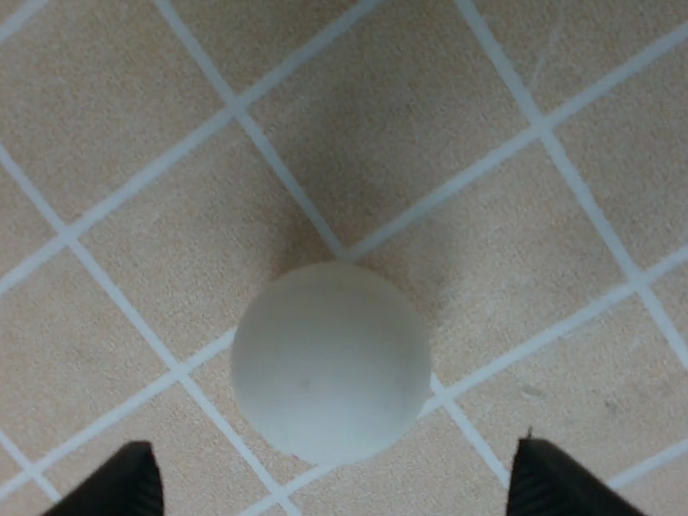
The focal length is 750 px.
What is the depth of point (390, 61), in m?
0.15
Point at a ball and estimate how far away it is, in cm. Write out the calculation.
Location: (331, 364)
Edge pixels: (260, 293), (402, 435)
Size in pixels = sqrt((402 - 260)**2 + (435 - 293)**2) = 201 px
True size ~ 3.7 cm
Depth = focal length * true size / size in pixels = 750 * 3.7 / 201 = 13.8 cm
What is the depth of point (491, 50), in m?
0.15
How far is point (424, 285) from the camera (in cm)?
16.2
